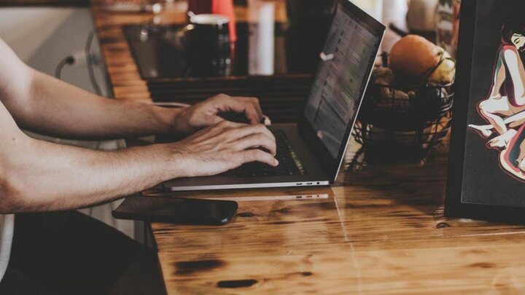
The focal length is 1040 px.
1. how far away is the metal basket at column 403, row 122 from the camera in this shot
5.3 ft
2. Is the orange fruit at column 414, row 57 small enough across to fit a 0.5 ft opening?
yep
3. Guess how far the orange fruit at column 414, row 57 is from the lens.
5.3 ft
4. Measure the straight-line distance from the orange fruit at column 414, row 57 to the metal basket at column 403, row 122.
0.3 ft
